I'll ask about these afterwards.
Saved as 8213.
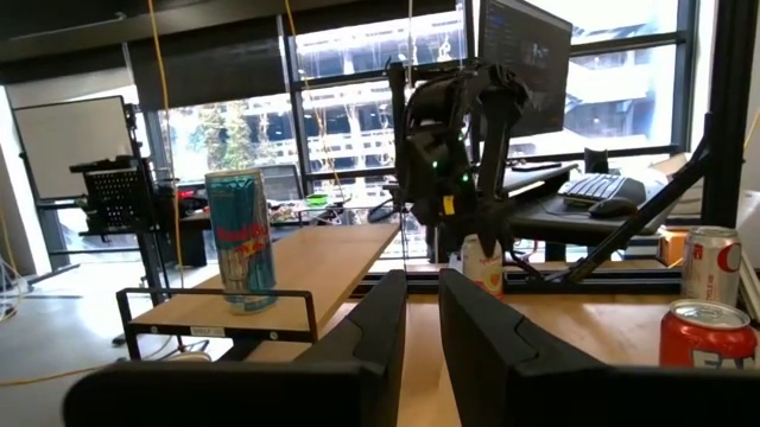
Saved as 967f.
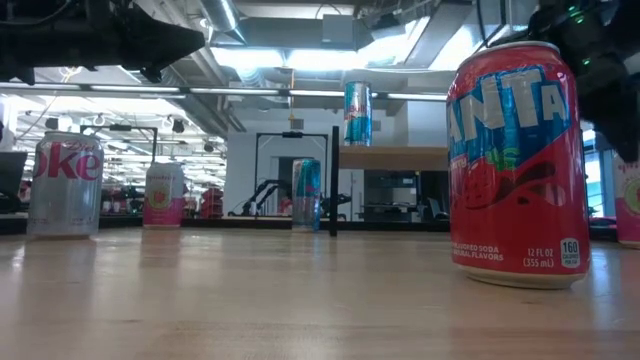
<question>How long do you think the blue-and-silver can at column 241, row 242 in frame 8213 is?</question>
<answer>13.4 cm</answer>
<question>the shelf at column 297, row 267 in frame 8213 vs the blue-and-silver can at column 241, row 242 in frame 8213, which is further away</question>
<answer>the shelf</answer>
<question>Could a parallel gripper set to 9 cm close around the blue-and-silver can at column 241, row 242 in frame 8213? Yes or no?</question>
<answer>yes</answer>
